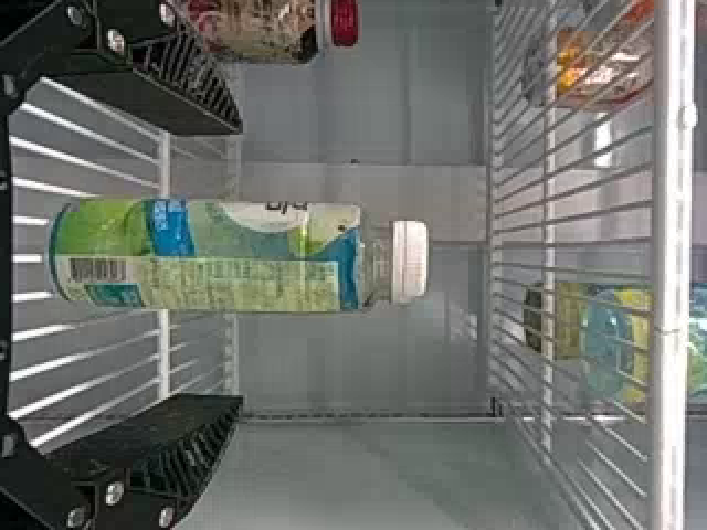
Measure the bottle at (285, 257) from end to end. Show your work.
True size: about 18.0 cm
Edge pixels: (49, 251), (427, 261)
Size in pixels = sqrt((427 - 49)^2 + (261 - 251)^2) = 378 px
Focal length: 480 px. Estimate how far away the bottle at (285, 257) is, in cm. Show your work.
Depth = focal length * true size / size in pixels = 480 * 18.0 / 378 = 22.9 cm
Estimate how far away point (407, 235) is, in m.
0.245
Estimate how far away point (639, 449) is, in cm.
43.9
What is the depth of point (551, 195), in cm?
36.2
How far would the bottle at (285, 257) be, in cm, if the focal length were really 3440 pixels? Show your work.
Depth = focal length * true size / size in pixels = 3440 * 18.0 / 378 = 163.8 cm
